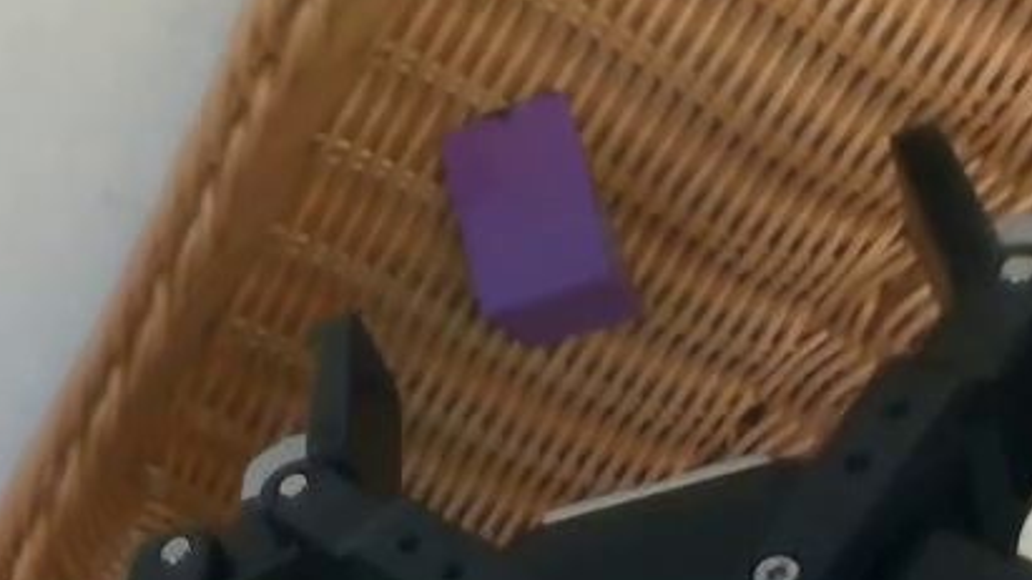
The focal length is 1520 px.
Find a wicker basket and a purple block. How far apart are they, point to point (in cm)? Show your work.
Wicker basket: pixel (739, 13), depth ≈ 33.1 cm
Purple block: pixel (543, 264), depth ≈ 33.0 cm
Gap in the image plane ≈ 6.9 cm
Depth gap = 33.1 − 33.0 = 0.1 cm
Distance = √(gap in the image plane² + depth gap²) = √(6.9² + 0.1²) = 6.9 cm
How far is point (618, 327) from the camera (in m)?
0.37
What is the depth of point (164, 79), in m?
0.35
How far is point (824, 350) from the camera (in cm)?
37.7
